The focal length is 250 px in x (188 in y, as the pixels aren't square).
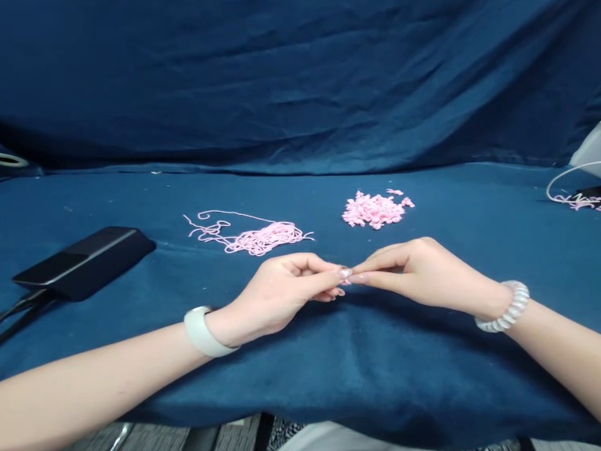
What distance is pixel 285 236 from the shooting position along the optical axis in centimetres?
41.0

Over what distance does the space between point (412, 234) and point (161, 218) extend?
463 mm

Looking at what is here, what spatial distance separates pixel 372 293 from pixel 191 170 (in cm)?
66.2

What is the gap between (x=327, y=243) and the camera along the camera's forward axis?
0.387 meters

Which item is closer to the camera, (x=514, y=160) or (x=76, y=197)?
(x=514, y=160)

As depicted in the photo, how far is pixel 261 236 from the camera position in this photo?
1.354ft

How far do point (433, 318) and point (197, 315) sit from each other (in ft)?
0.754

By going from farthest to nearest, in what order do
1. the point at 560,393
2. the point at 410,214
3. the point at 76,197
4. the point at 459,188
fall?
the point at 76,197, the point at 459,188, the point at 410,214, the point at 560,393

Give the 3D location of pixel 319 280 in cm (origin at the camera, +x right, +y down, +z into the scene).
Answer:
(1.7, 6.6, 21.8)

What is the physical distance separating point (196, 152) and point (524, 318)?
87.1 centimetres

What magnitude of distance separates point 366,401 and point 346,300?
11.8 centimetres

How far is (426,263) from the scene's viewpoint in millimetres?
177

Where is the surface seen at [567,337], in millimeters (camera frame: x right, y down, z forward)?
(181, 101, 130)

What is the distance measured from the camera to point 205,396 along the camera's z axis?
21.0 centimetres

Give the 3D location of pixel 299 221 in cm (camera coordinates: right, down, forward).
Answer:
(0.0, -0.7, 45.6)

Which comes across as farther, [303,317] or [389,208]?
[389,208]

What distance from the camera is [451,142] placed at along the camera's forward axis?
554mm

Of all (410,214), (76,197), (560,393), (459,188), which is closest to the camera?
(560,393)

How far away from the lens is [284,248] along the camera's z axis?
39.1 centimetres

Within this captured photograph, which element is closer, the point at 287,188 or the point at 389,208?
the point at 389,208

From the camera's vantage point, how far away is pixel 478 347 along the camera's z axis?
199mm

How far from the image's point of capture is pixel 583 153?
499mm

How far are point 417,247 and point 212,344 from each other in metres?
0.193
